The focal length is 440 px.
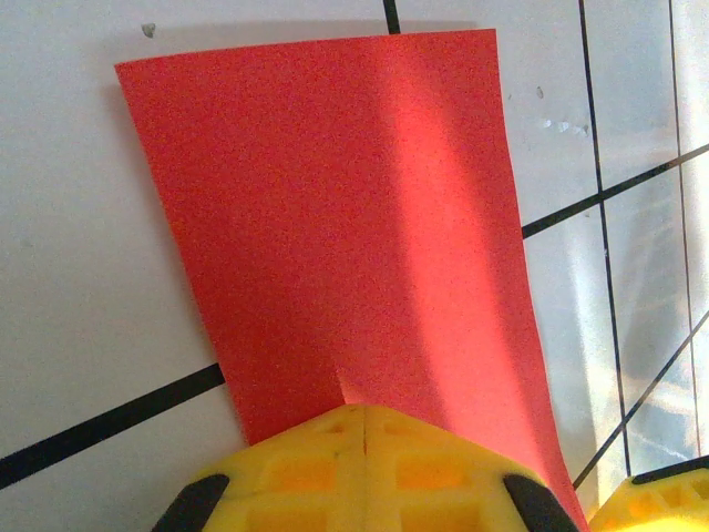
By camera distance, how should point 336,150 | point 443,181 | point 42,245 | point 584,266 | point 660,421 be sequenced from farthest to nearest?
point 660,421, point 584,266, point 443,181, point 336,150, point 42,245

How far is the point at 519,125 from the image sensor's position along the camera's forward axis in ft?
0.44

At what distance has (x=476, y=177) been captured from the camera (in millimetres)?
118

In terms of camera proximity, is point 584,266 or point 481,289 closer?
point 481,289

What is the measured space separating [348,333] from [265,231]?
2.8 cm

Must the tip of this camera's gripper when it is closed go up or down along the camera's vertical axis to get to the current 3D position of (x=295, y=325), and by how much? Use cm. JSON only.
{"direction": "up", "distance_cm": 2.3}

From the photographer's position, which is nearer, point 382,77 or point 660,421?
point 382,77

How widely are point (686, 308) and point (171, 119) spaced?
0.921ft

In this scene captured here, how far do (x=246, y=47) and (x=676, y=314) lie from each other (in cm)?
25.5

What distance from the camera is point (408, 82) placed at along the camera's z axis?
10.0 centimetres

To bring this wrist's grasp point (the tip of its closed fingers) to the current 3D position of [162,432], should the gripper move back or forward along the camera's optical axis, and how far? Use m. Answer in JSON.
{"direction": "back", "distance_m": 0.023}

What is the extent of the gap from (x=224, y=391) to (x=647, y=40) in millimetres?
233

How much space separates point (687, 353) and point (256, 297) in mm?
270

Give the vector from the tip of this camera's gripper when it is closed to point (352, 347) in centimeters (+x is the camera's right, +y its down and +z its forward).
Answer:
(-0.1, -1.7, 0.0)

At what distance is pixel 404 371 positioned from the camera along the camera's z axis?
0.10 metres

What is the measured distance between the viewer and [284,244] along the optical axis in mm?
82

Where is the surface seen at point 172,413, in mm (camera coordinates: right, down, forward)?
(-30, 24, 72)

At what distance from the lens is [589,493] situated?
0.562 ft

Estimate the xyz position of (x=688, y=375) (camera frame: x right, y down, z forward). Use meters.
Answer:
(0.193, 0.061, 0.249)

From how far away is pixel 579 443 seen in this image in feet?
0.54

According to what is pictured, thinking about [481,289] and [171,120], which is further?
[481,289]

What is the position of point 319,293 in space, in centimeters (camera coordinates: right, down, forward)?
(-0.7, 0.5, 8.8)

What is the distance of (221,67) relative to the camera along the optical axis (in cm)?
7.3

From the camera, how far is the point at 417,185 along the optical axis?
0.10 metres

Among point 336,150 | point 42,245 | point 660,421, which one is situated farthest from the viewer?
point 660,421

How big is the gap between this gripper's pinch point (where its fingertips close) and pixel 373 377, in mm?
11
